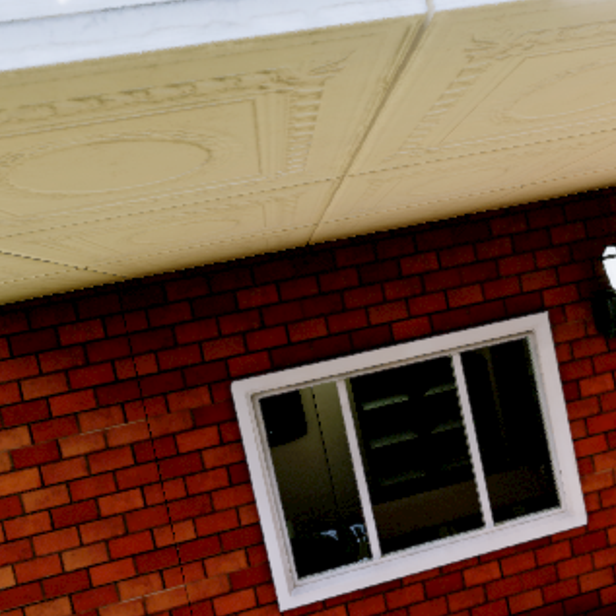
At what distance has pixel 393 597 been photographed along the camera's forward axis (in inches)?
149

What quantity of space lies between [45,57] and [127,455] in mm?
3254

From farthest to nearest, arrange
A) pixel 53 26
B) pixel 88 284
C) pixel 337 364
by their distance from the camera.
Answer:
1. pixel 337 364
2. pixel 88 284
3. pixel 53 26

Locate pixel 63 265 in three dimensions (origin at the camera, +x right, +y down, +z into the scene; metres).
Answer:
(-0.92, -0.16, 2.50)

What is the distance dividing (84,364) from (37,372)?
249mm

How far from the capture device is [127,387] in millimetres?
3704

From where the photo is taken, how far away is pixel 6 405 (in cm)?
367

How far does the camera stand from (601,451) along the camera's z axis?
12.6 ft

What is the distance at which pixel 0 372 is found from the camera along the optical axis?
3.67m

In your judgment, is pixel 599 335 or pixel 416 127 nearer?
pixel 416 127

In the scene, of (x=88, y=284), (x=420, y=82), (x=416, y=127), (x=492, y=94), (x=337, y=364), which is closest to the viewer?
(x=420, y=82)

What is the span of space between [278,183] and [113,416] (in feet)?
8.06

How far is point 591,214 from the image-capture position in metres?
3.84

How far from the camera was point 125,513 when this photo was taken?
370cm

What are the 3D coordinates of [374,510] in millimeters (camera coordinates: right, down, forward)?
(524, 1558, 4725)

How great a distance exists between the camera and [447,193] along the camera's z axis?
256 centimetres

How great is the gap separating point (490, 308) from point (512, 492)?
4.95 ft

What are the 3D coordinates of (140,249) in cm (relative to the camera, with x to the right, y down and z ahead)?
(-63, -22, 248)

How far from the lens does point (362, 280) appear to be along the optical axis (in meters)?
3.77

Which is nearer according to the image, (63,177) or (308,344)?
(63,177)

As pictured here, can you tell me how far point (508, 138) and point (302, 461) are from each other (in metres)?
5.46

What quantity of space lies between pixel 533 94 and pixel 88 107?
0.84 meters

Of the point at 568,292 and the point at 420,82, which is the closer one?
the point at 420,82
